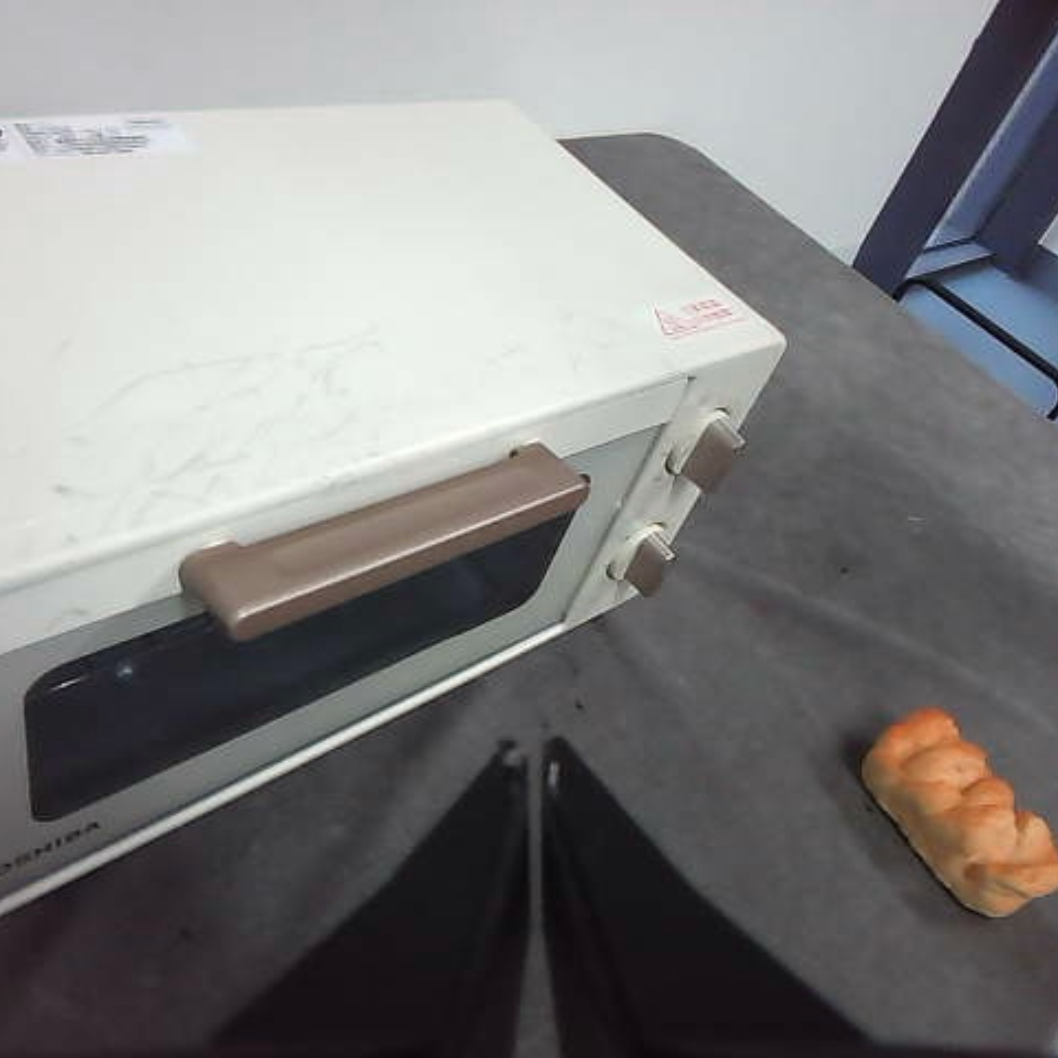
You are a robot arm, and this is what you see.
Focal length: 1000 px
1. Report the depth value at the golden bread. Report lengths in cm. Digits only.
50.3
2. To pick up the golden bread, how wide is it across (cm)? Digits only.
5.8
